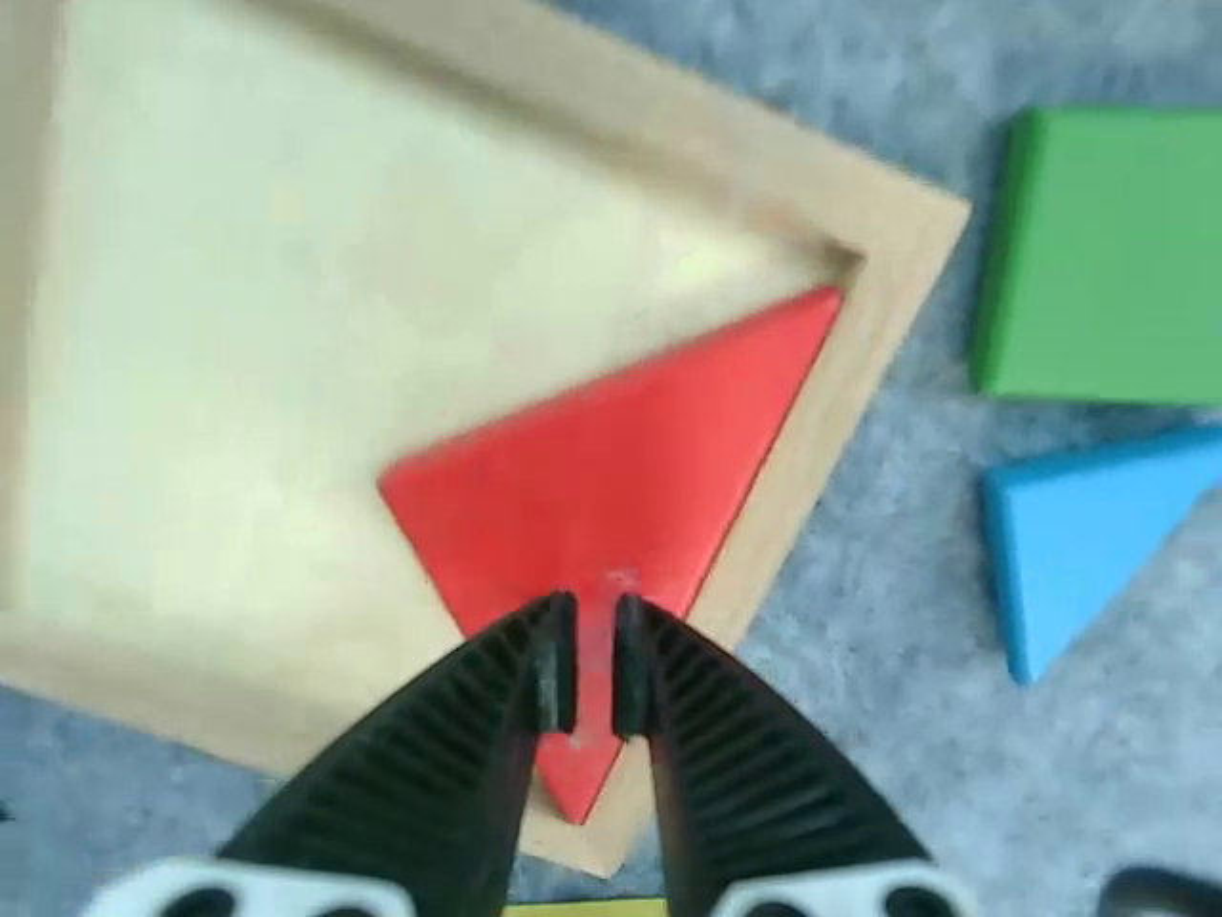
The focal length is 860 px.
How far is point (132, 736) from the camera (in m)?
0.151
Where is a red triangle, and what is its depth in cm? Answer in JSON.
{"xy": [611, 461], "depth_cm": 11.8}
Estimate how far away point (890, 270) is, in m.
0.108
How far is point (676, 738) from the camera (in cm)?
9.4
